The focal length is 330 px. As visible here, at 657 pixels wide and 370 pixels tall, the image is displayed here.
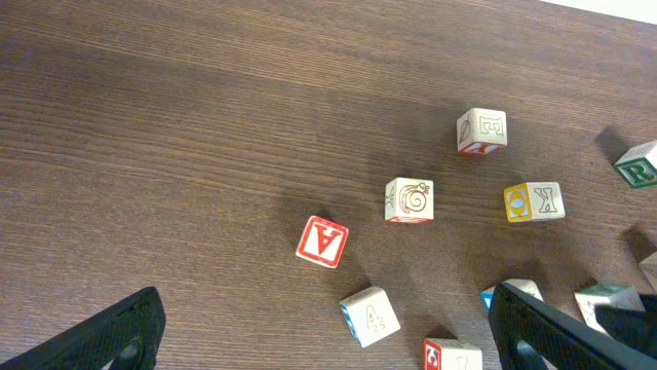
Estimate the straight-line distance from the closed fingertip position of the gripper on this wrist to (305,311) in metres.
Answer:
0.18

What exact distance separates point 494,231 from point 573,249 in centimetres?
7.9

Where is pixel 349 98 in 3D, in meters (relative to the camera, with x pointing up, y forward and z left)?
(0.081, 0.309, -0.020)

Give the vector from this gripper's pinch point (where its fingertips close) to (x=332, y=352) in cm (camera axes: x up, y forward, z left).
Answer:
(-9.4, 15.9, -0.4)

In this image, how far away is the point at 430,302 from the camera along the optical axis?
0.27 m

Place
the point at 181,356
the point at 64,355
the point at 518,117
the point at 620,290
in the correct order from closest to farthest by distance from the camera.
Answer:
the point at 64,355, the point at 181,356, the point at 620,290, the point at 518,117

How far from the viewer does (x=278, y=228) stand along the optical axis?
0.27 m

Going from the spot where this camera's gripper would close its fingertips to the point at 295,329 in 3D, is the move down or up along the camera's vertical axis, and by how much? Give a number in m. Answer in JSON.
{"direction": "down", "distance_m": 0.076}

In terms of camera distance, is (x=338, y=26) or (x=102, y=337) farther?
(x=338, y=26)

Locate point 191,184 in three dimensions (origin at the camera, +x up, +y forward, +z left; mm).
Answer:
(1, 270, 111)

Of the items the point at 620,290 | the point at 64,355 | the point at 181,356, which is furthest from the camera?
the point at 620,290

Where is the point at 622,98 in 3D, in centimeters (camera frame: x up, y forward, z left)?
(9.4, 35.4, -31.6)

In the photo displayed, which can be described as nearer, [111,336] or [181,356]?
[111,336]

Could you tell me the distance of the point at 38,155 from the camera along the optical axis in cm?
25.9

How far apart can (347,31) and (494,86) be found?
0.16 metres

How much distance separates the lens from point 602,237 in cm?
31.0

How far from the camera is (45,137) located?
0.863 feet

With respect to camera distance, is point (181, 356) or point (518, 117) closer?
point (181, 356)

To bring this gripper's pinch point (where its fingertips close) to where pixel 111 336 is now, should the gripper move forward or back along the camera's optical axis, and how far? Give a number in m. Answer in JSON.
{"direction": "back", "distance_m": 0.023}

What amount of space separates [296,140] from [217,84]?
8.6 cm

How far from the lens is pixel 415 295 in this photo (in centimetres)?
27.3

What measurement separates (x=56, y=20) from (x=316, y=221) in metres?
0.29

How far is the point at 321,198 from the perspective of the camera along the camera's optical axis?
282 millimetres

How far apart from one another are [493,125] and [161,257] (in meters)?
0.29

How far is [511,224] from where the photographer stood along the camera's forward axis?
300 millimetres

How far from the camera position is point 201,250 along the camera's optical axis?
25.9cm

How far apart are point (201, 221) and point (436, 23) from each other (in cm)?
30.1
